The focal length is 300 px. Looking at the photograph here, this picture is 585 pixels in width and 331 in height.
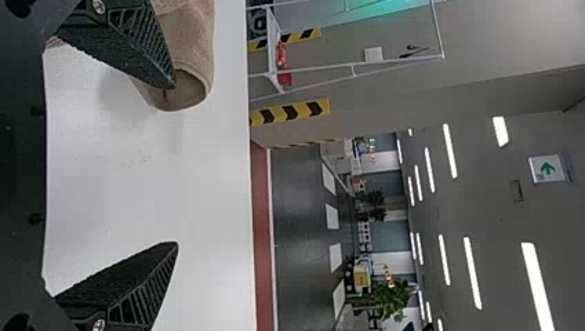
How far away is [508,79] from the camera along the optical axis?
77.59 inches

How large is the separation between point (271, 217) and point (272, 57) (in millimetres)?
1689

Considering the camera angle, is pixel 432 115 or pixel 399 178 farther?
pixel 399 178

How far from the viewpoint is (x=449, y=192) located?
671.8 cm

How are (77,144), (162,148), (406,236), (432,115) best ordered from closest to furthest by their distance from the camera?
1. (77,144)
2. (162,148)
3. (432,115)
4. (406,236)

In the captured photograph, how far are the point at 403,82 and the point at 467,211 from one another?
4.49 metres

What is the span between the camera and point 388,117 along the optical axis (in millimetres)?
2498

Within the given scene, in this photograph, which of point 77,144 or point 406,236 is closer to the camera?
point 77,144

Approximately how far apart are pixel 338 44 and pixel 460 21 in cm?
86.1

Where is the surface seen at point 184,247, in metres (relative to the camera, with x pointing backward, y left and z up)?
(-0.371, 0.140, -0.104)

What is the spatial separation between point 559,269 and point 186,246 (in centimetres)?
379.0

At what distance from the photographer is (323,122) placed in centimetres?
249.5

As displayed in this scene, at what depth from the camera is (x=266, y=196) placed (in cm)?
308.6

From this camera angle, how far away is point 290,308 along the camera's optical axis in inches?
133.34

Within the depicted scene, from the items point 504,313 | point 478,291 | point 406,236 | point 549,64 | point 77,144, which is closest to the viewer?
point 77,144

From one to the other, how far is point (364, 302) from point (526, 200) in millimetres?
5987

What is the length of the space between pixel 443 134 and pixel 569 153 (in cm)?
422.7

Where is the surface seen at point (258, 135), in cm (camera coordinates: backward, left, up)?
(-273.2, 34.9, 25.8)

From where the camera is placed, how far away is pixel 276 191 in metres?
3.42

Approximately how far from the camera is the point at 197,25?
0.34m

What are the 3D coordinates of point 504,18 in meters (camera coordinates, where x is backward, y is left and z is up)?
(-2.020, -1.411, 0.992)

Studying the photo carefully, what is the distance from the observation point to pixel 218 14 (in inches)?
21.55

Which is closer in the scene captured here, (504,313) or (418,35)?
(418,35)
